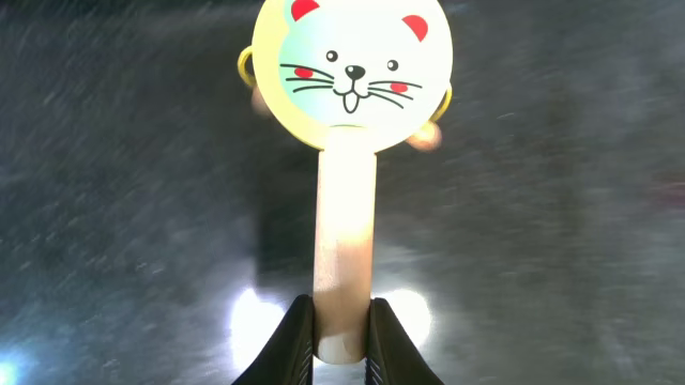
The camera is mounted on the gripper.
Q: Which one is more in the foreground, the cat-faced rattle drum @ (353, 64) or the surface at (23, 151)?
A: cat-faced rattle drum @ (353, 64)
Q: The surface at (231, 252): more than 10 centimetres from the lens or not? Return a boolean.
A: true
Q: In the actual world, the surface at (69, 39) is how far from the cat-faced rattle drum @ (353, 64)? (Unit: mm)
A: 201
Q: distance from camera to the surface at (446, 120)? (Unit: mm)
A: 220
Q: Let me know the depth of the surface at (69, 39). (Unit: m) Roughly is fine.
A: 0.20
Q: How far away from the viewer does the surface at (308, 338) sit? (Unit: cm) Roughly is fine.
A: 9
